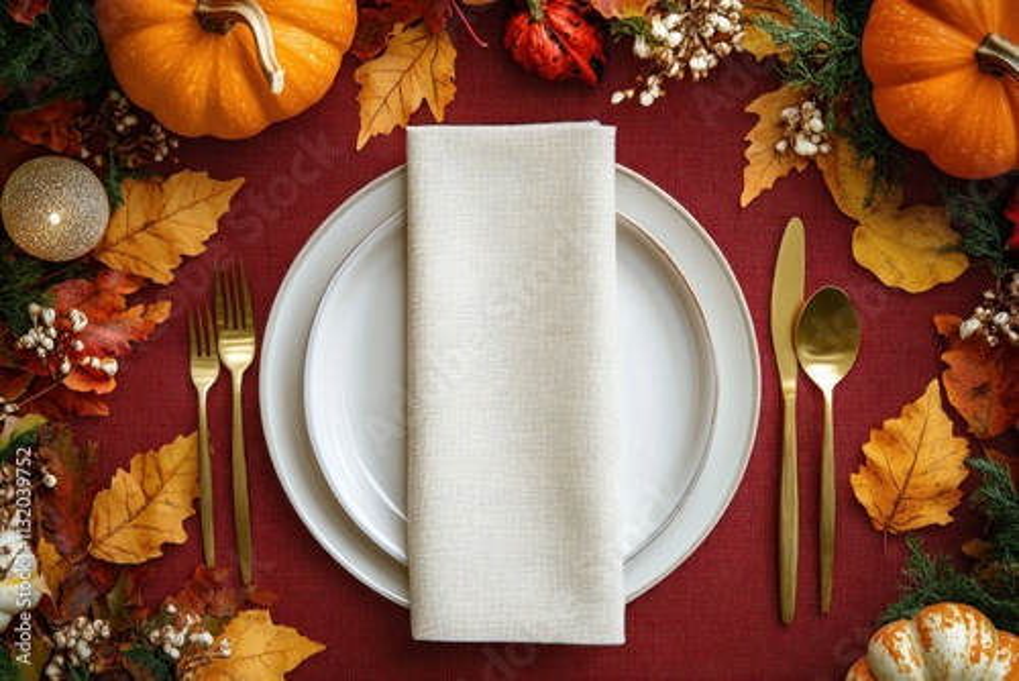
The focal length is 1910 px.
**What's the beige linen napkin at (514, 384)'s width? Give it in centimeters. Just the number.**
11.1

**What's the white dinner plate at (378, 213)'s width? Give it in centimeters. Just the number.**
27.3

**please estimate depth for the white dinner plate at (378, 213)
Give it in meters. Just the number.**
1.057

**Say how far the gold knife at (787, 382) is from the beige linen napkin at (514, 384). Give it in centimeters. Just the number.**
15.4

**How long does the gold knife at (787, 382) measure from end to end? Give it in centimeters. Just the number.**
22.5

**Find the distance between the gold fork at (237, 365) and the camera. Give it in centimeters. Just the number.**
106.8

